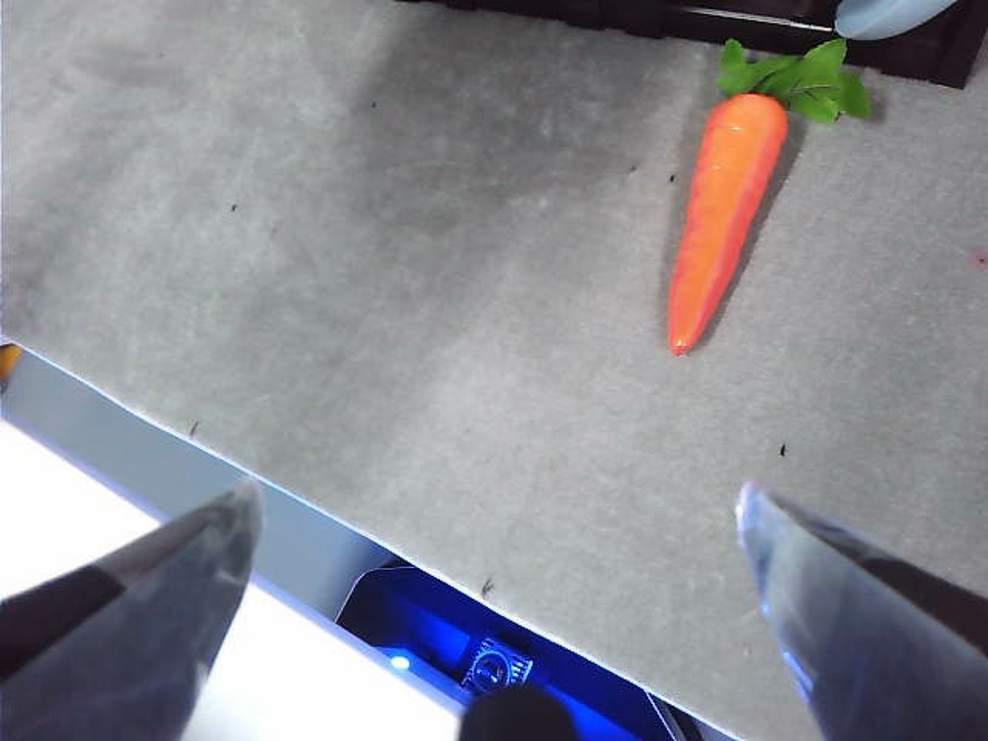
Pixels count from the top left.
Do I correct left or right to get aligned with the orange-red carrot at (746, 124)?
Right.
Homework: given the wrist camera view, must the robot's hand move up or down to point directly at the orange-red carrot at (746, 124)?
Up.
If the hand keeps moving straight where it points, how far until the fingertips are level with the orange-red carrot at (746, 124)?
25.9cm.
